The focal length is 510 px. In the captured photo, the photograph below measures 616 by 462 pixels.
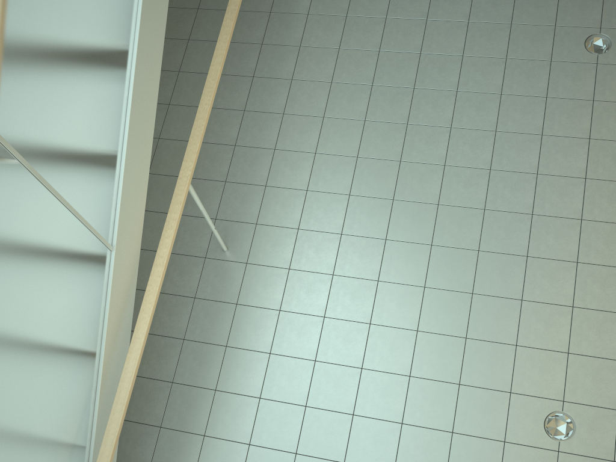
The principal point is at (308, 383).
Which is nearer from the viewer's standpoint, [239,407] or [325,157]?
[239,407]

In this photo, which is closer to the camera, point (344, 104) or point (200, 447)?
point (200, 447)

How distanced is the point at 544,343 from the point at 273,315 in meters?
1.83

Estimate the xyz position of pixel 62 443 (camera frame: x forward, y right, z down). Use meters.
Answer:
(2.46, -1.18, 0.28)

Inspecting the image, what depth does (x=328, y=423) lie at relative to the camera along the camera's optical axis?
134 inches

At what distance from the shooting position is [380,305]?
3.54 metres

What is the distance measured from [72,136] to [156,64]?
82 cm

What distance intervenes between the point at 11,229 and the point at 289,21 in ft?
11.3

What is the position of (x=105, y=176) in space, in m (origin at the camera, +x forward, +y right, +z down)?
(2.44, -0.97, -0.99)

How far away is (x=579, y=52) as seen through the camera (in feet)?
12.5

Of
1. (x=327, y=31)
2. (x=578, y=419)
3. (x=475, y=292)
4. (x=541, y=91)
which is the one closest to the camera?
(x=578, y=419)

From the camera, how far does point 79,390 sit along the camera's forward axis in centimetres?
252

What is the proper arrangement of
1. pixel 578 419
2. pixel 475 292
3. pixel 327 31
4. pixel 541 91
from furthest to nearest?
pixel 327 31
pixel 541 91
pixel 475 292
pixel 578 419

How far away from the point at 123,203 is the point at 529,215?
2.68 metres

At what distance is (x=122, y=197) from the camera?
2.57 m

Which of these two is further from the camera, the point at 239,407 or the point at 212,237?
the point at 212,237

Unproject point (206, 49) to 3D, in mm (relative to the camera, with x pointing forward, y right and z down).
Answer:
(4261, -845, -2793)

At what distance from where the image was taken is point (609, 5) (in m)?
3.87

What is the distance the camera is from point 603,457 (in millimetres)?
3132

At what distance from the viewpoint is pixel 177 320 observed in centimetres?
371

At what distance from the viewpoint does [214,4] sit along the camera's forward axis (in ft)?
14.3

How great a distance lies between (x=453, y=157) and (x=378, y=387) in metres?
1.81

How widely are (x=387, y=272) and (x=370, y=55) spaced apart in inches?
73.5
